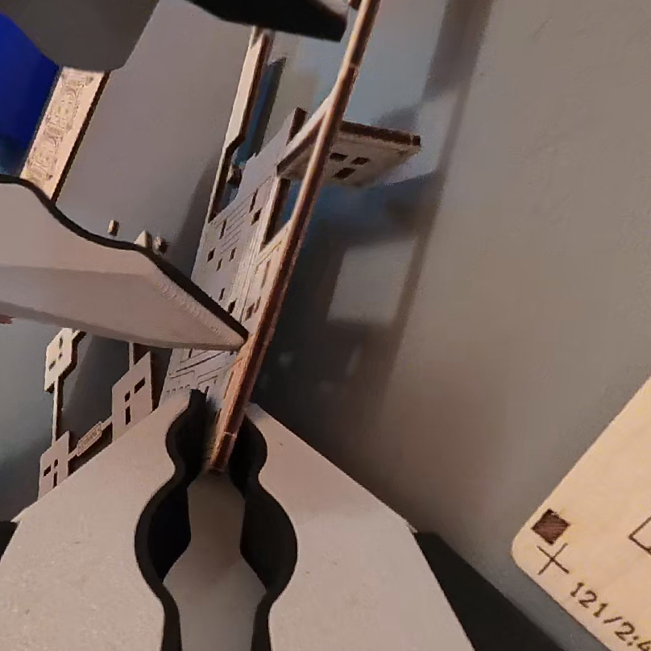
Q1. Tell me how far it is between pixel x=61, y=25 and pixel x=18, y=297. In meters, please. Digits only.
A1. 0.085

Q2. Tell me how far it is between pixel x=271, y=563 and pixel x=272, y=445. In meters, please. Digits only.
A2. 0.021

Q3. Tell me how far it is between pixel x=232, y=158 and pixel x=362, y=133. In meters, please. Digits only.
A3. 0.084

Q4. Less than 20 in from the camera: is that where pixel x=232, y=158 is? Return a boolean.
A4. true

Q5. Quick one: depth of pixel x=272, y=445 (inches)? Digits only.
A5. 4.4

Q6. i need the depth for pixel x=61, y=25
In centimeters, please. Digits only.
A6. 16.9

